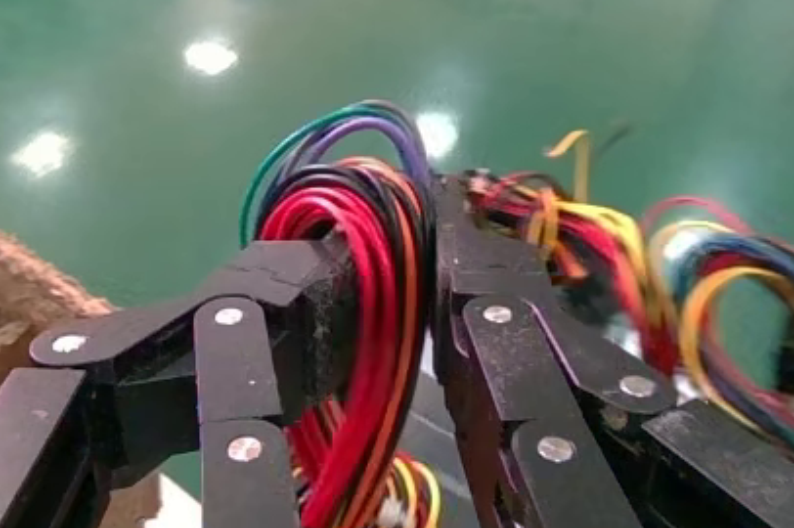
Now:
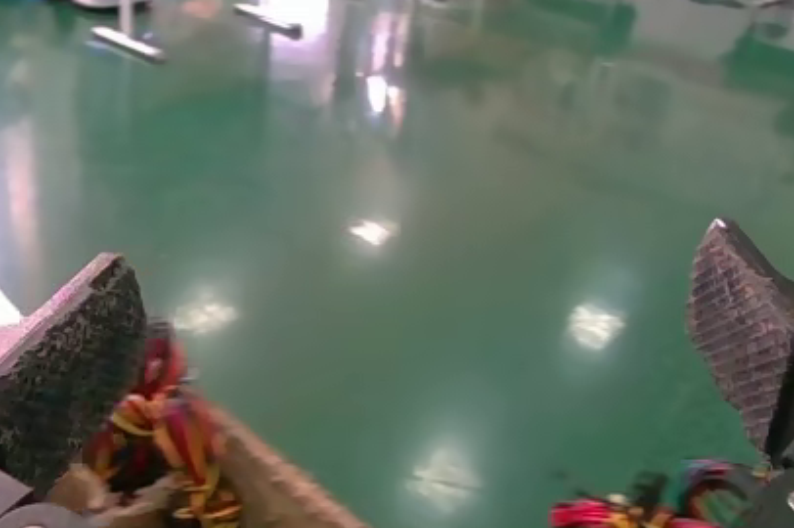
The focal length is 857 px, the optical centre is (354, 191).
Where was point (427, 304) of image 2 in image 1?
[251, 114]
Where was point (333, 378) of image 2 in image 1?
[156, 194]
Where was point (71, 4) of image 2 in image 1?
out of view
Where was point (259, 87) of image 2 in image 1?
out of view
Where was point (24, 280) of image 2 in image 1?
out of view
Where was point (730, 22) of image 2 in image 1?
out of view
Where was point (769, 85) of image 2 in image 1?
out of view
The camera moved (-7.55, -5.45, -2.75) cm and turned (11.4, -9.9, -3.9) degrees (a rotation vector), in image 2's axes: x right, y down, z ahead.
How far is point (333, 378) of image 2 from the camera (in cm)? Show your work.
Match in image 1: (156, 194)
Lens distortion: small
With the camera's turn undone = (156, 194) rotated by (-11.4, 9.9, 3.9) degrees = (300, 356)
Parallax in x = 300 - 333 = -33 px
Pixels from centre = 300 - 354 = -54 px
Depth = (focal length * move right - pixels from centre * move ahead) / parallax = (857 * (-7.55) - (-54) * (-2.75)) / (-33) = (-6470.35 - 148.5) / (-33) = -6618.85 / (-33) = 200.6 cm
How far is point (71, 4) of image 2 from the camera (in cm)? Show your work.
Match in image 1: out of view, so can't triangulate
Estimated depth ~ 432.0 cm
